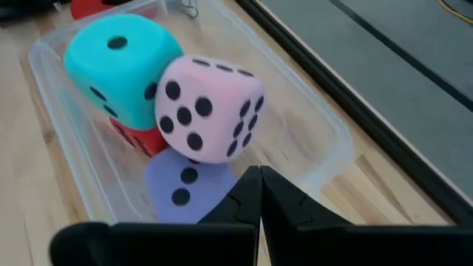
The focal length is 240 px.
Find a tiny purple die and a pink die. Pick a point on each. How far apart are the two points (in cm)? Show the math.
Tiny purple die: pixel (189, 185), depth ≈ 22.9 cm
Pink die: pixel (209, 95), depth ≈ 18.7 cm
Offset across the image ≈ 8.2 cm
Depth offset = 22.9 - 18.7 = 4.2 cm
Distance = √(offset across the image² + depth offset²) = √(8.2² + 4.2²) = 9.2 cm
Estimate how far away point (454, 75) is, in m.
1.61
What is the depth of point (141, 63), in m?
0.19
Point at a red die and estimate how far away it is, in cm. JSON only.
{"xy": [146, 140], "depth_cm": 26.3}
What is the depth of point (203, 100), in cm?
19.0
